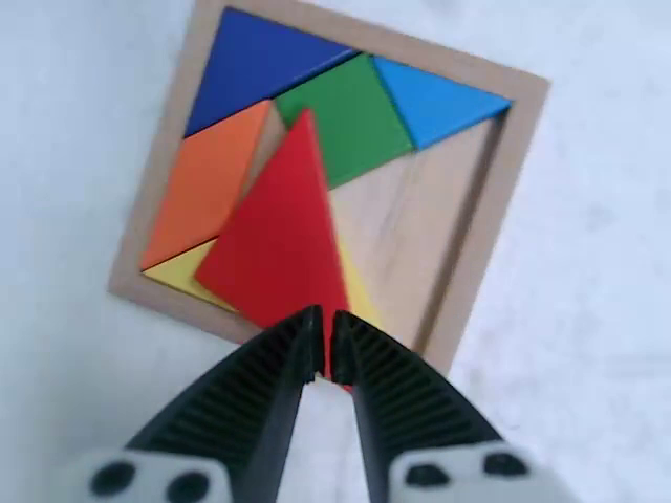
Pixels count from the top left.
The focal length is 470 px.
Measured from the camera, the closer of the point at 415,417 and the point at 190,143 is the point at 415,417.
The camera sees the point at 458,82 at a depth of 16 cm.
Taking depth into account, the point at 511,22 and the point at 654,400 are 14 cm apart.
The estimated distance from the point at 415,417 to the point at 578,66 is 13 cm.
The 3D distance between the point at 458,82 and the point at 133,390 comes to 16 cm.
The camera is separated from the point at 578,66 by 16 cm.
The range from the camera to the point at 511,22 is 16 cm.
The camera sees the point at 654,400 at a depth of 16 cm.
